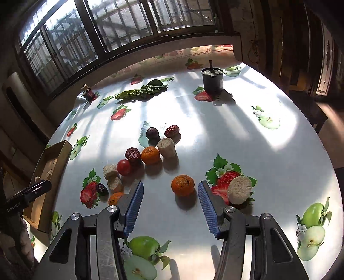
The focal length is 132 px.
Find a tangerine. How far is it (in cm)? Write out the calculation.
Location: (183, 185)
Edge pixels: (172, 189), (194, 181)
Size in pixels = √((194 - 172)² + (189 - 181)²) = 23 px
Actual size ≈ 3.2 cm
Distance = focal length · actual size / size in pixels = 132 · 3.2 / 23 = 18.4 cm
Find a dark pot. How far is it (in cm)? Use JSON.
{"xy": [212, 80], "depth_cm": 29.7}
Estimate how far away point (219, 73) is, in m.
0.294
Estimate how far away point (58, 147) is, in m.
0.352
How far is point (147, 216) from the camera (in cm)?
17.8
